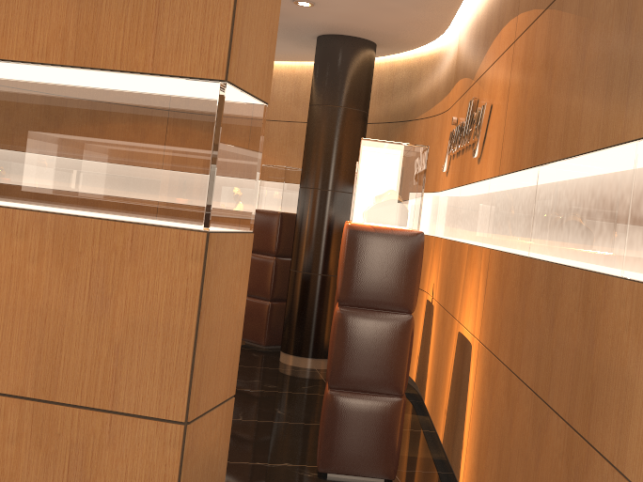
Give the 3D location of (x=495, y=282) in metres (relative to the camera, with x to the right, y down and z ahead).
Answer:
(0.90, 0.21, 4.28)

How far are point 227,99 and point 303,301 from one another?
6115 mm

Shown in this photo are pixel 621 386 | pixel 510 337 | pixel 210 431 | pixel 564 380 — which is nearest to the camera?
pixel 621 386

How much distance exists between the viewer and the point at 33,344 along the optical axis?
2350mm

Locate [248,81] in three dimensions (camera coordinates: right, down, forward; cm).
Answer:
(-21, -46, 239)

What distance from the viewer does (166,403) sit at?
227cm

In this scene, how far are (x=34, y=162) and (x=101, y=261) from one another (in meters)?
0.34

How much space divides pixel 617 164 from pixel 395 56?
21.9 feet

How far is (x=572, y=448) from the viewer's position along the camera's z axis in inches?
104

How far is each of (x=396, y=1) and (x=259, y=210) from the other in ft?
10.9

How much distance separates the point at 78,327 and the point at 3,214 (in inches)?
15.0

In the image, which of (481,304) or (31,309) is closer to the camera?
(31,309)

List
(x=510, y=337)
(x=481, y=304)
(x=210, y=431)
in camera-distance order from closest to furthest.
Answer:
(x=210, y=431) → (x=510, y=337) → (x=481, y=304)

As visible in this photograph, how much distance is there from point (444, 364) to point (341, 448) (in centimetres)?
129

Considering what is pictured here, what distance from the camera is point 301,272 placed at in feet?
27.3

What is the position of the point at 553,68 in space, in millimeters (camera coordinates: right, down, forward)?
(996, -744, 3514)

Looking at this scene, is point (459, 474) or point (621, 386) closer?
point (621, 386)

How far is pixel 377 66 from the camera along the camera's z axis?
364 inches

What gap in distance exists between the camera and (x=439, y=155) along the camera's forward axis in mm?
7632

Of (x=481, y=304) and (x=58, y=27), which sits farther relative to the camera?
(x=481, y=304)

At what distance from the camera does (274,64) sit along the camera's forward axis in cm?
1026

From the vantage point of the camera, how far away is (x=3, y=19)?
2.36 metres

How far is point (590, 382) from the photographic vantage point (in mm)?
2540
